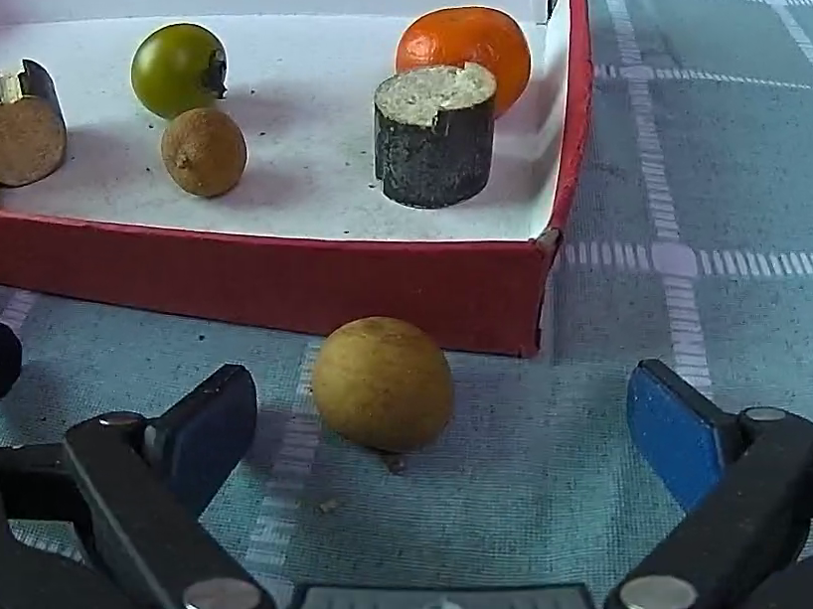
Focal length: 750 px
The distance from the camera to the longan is fourteen centimetres.
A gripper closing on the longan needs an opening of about three centimetres.
